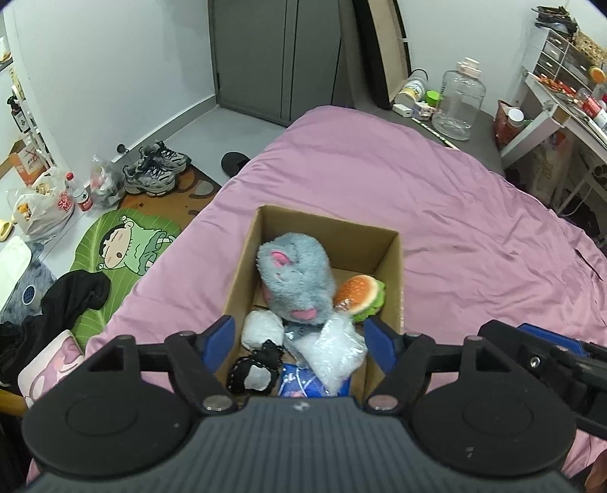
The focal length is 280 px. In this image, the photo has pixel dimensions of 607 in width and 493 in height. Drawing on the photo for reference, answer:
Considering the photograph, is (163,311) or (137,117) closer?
(163,311)

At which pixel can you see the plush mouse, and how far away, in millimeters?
(296,281), 277 millimeters

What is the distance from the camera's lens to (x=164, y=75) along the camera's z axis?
104.7cm

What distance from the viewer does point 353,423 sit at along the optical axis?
0.053 meters

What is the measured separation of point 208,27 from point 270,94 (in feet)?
1.763

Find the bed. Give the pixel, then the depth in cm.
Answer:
[474, 212], 44.0 cm

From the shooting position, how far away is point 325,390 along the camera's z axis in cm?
25.7

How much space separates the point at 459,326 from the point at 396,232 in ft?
0.536

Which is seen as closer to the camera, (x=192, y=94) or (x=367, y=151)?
(x=367, y=151)

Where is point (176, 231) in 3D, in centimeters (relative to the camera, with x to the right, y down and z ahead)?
(-44.5, -7.4, 95.0)

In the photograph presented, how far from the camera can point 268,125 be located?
4.470ft

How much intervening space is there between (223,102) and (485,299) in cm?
162.9

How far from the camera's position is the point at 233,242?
378 mm

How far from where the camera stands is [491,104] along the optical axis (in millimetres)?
763

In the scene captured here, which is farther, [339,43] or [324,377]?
[339,43]

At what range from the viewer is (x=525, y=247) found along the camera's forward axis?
1.309 feet

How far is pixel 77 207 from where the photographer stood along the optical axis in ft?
3.179

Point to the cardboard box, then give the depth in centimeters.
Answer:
(390,281), 28.4 centimeters

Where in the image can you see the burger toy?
[358,294]

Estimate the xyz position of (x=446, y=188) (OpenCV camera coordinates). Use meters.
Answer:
(0.271, -0.118, 0.464)

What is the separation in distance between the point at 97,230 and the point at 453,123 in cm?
130.0
